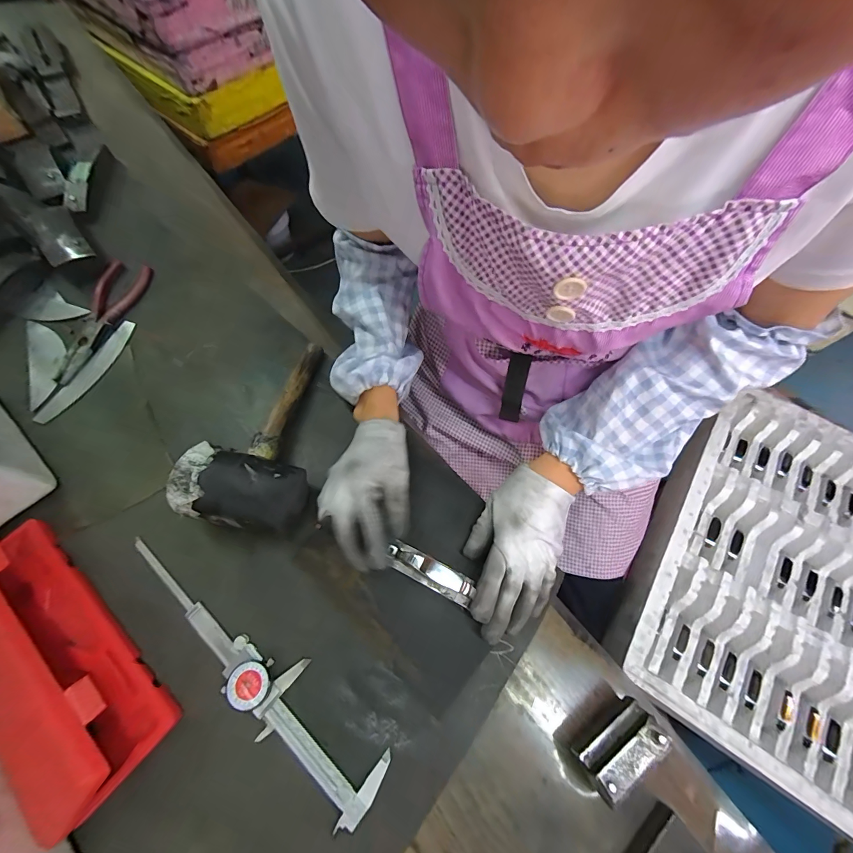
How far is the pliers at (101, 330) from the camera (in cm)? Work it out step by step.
Edges: (143, 266), (68, 384)
True span across the line of sight ≈ 18.6 cm
Apparent span = √((143 − 68)² + (384 − 266)²) = 140 px
Focal length ≈ 360 px
Depth = focal length × true span ÷ apparent span = 360 × 18.6 ÷ 140 = 47.8 cm
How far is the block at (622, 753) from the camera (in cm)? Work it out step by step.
Edges: (596, 788), (662, 729)
True span across the line of sight ≈ 7.5 cm
Apparent span = √((662 − 596)² + (788 − 729)²) = 89 px
Depth = focal length × true span ÷ apparent span = 360 × 7.5 ÷ 89 = 30.3 cm
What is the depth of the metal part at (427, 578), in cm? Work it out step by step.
Edges: (388, 549), (473, 596)
True span across the line of sight ≈ 9.2 cm
Apparent span = √((473 − 388)² + (596 − 549)²) = 97 px
Depth = focal length × true span ÷ apparent span = 360 × 9.2 ÷ 97 = 34.1 cm
